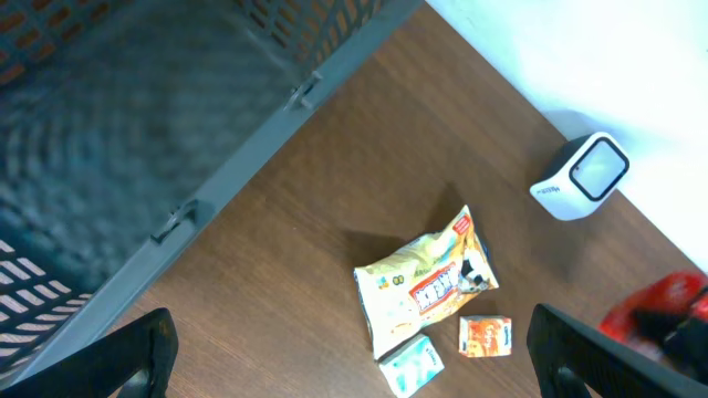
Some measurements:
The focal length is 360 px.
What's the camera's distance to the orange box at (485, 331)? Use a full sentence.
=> The orange box at (485, 331) sits 52.4 cm from the camera.
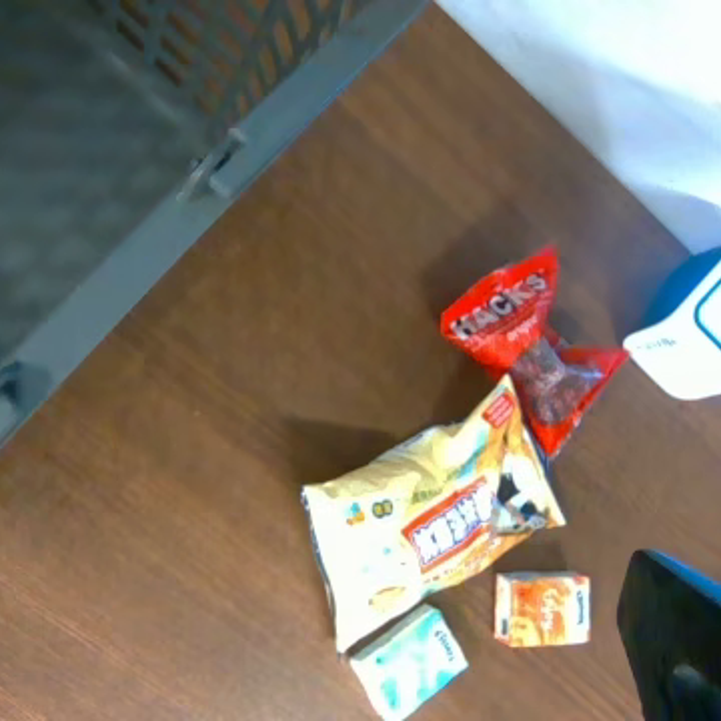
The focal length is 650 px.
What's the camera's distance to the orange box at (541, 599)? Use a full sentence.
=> The orange box at (541, 599) sits 52.4 cm from the camera.
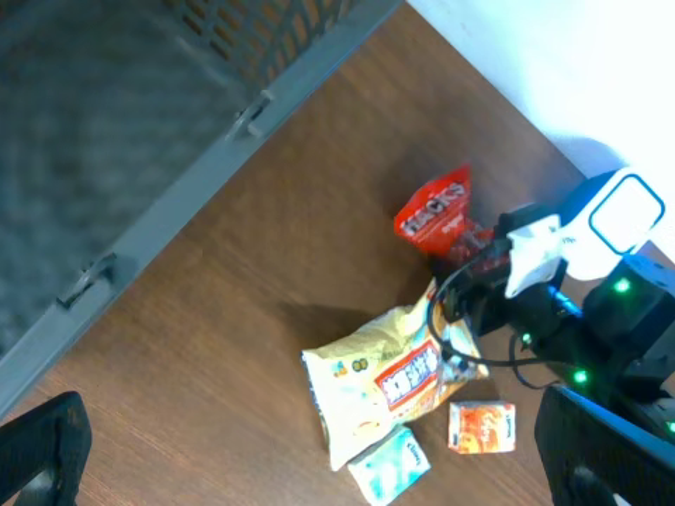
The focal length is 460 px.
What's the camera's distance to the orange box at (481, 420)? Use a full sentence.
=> The orange box at (481, 420) sits 52.4 cm from the camera.
